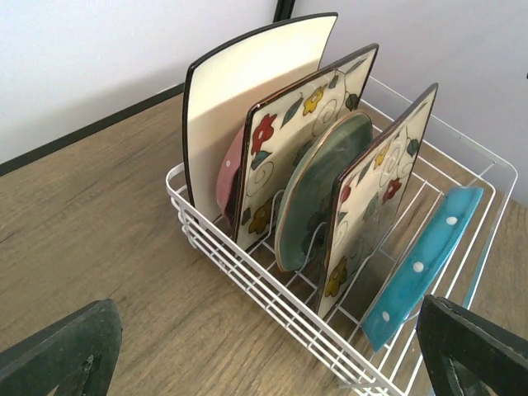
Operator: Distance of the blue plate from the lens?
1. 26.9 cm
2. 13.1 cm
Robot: 1.
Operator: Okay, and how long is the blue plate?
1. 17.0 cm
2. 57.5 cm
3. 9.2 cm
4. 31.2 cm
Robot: 1.
